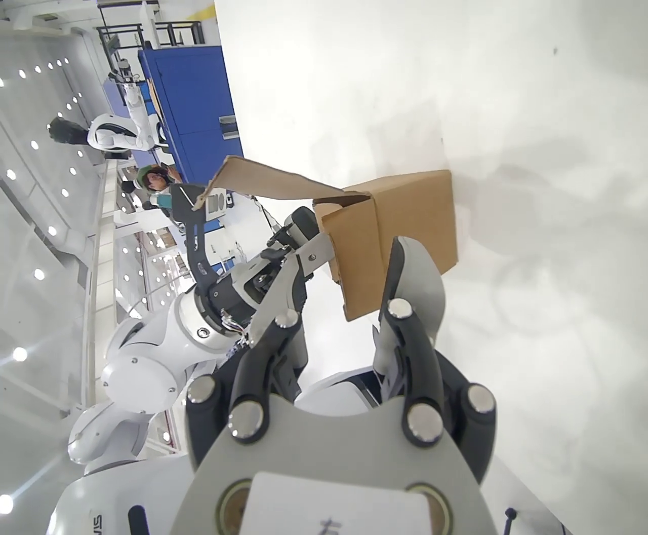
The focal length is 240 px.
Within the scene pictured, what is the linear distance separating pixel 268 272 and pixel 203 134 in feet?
3.536

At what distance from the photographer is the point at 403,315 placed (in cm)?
7.9

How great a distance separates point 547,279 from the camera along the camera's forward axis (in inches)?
6.05

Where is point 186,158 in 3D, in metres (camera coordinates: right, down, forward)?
(-0.616, -0.430, 1.045)

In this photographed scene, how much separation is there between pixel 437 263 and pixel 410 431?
0.157 m

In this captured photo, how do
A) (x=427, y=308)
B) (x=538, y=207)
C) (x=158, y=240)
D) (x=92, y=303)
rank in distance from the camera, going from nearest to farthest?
(x=427, y=308), (x=538, y=207), (x=92, y=303), (x=158, y=240)

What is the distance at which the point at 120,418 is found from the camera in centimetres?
44.7

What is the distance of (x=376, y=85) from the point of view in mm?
205

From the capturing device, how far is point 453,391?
68 mm

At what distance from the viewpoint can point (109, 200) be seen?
471.9 centimetres

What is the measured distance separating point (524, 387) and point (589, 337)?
0.077 m

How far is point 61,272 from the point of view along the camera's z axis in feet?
12.209

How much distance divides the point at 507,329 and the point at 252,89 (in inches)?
19.38

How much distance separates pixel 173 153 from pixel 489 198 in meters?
1.275

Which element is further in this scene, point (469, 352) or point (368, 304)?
point (469, 352)

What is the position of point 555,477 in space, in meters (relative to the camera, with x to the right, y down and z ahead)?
(0.207, 0.201, 0.194)

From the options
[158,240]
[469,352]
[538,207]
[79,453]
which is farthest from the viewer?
[158,240]

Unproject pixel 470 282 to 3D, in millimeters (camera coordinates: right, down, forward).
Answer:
(121, 23, 203)

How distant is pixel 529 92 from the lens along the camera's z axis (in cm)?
12.5

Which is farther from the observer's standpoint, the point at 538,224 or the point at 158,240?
the point at 158,240

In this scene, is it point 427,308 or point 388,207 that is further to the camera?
point 388,207

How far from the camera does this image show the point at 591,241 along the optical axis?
0.127m

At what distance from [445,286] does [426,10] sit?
208 millimetres
